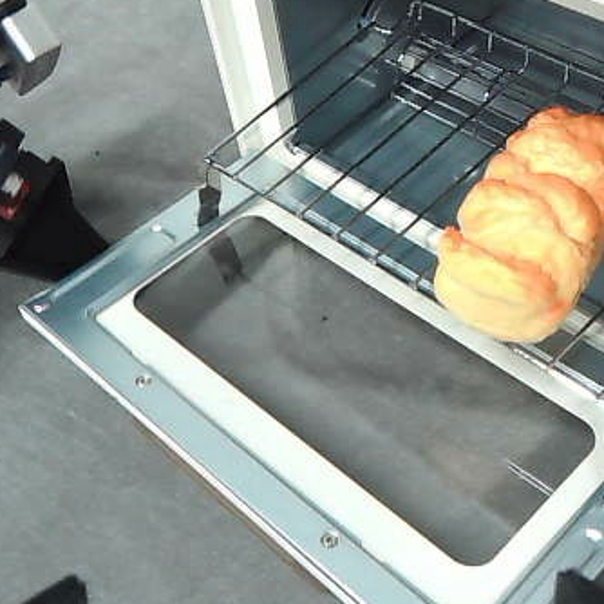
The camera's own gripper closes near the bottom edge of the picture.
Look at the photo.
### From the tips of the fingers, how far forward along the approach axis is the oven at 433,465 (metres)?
0.249 metres

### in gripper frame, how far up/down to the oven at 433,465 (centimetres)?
9.6 centimetres down

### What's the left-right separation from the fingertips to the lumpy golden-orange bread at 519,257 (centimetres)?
7.2 centimetres right

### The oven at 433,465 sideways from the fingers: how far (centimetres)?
5.4 centimetres right

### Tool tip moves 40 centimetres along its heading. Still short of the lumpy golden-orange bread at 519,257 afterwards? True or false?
false

